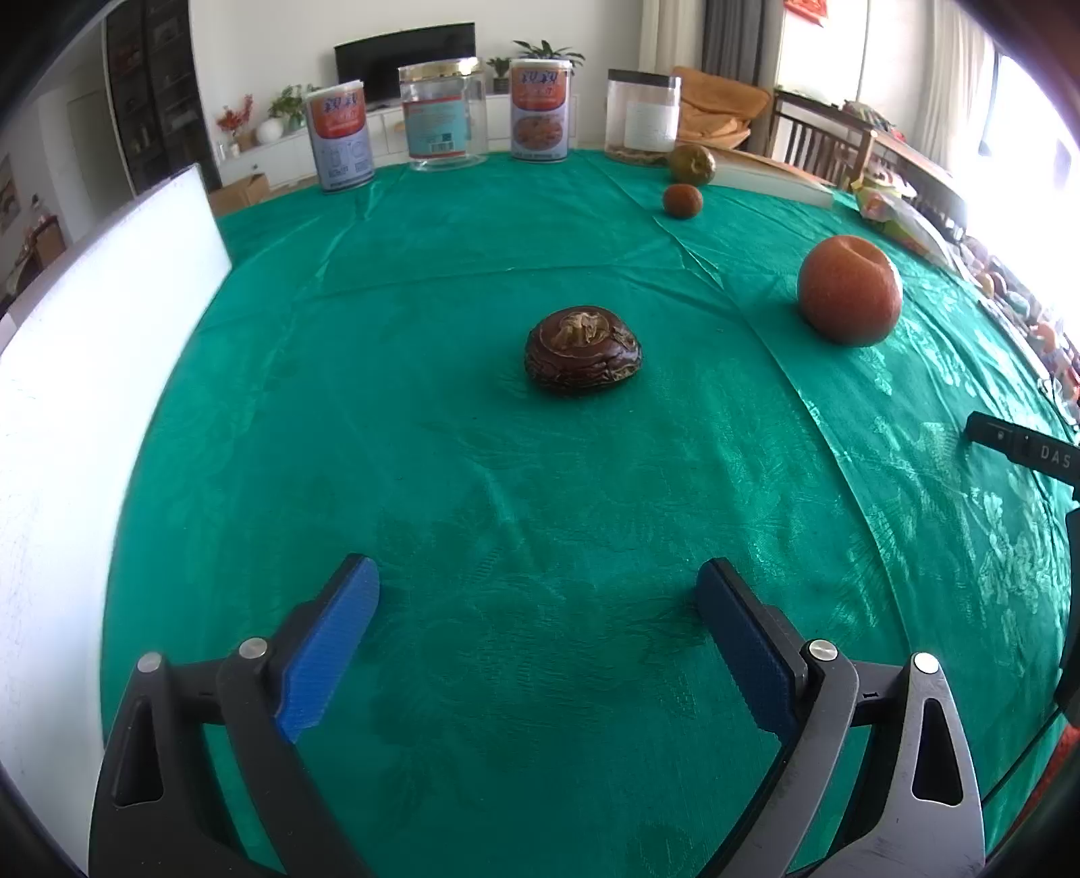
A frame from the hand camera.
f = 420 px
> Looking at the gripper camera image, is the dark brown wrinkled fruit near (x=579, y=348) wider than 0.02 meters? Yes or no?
Yes.
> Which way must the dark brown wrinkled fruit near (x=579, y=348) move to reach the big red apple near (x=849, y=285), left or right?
Right.
